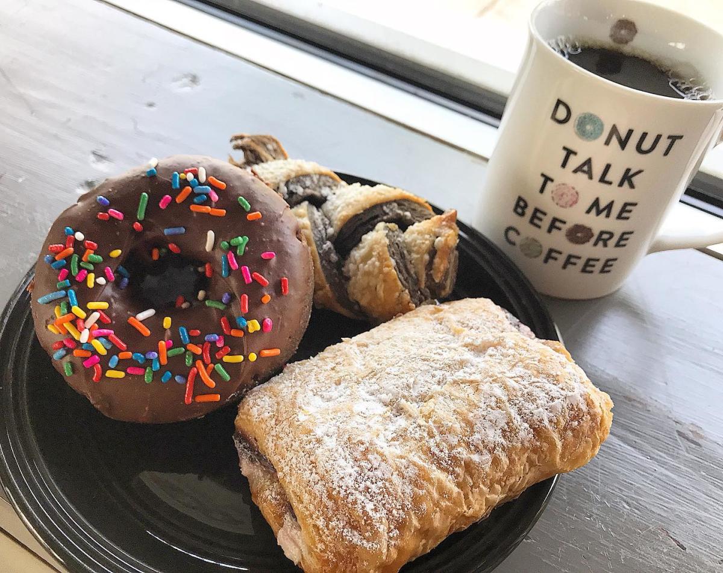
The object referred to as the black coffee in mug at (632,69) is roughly 6 cm long.
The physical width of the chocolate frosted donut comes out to 9 cm.
